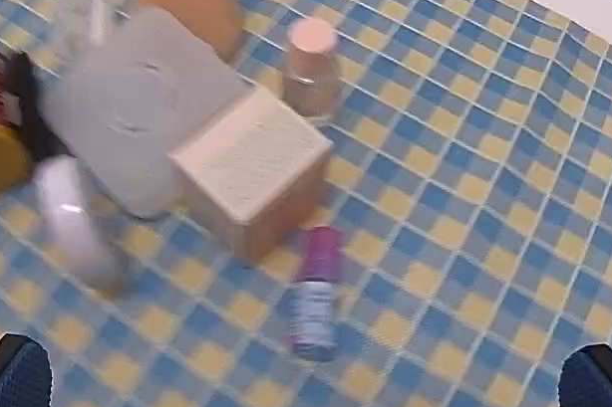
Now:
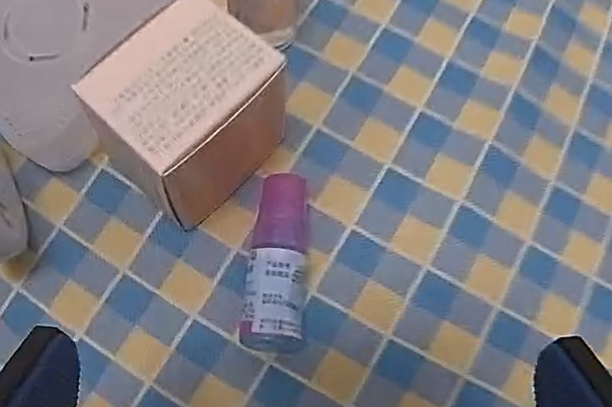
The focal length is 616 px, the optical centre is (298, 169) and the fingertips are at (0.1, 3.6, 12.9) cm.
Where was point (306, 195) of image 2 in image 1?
[339, 244]
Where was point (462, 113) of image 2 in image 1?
[461, 183]
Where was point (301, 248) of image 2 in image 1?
[336, 283]
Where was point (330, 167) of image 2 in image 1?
[358, 223]
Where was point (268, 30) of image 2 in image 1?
[311, 114]
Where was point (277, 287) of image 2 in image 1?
[318, 310]
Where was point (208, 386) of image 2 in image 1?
[262, 386]
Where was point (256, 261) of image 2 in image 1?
[302, 291]
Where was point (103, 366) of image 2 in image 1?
[177, 370]
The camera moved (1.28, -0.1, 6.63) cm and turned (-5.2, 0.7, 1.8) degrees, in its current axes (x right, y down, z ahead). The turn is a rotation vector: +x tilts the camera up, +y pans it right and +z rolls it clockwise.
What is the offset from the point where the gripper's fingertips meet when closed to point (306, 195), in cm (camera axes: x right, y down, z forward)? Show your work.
Same point in image 1: (339, 244)
Lens distortion: small
Corrected for the turn = (339, 244) rotated by (5.2, -0.7, -1.8) degrees = (333, 187)
Parallax in x = 333 − 306 = 27 px
Pixels from centre = 333 − 298 = 35 px
Depth = (focal length × move right − pixels from centre × move ahead) ÷ parallax = (616 × 1.28 − 35 × 6.63) ÷ 27 = (788.48 − 232.05) ÷ 27 = 556.43 ÷ 27 = 20.6 cm
Right of the camera = (x − centre x) × depth ÷ focal length = (306 − 298) × 20.6 ÷ 616 = 0.3 cm
Down from the camera = (y − centre y) × depth ÷ focal length = (195 − 169) × 20.6 ÷ 616 = 0.9 cm
From the fingertips = (right, down, depth) − fingertips = (0.3, 0.9, 20.6) − (0.1, 3.6, 12.9) = (0.2, -2.7, 7.7) cm
Between the fingers? no
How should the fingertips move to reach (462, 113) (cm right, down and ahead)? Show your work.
Same point in image 1: (461, 183)
Lens distortion: small
Corrected for the turn = (461, 183) rotated by (5.2, -0.7, -1.8) degrees = (453, 122)
Parallax in x = 453 − 462 = -9 px, too small to triangulate
Depth by eye ≈ 22.7 cm
Right of the camera ≈ 6.2 cm
Down from the camera ≈ -2.1 cm
From the fingertips = (right, down, depth) − fingertips = (6.2, -2.1, 22.7) − (0.1, 3.6, 12.9) = (6.1, -5.7, 9.8) cm
Between the fingers? no
